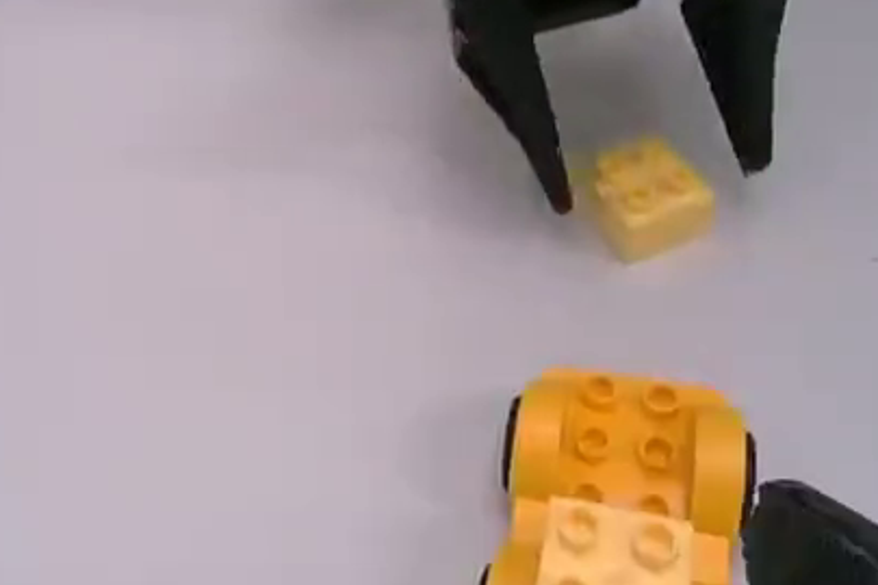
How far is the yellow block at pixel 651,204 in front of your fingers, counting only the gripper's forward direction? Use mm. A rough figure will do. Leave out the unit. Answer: 181
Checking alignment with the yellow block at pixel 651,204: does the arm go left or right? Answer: right
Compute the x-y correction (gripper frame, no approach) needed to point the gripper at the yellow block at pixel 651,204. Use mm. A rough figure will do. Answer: right 103 / down 43
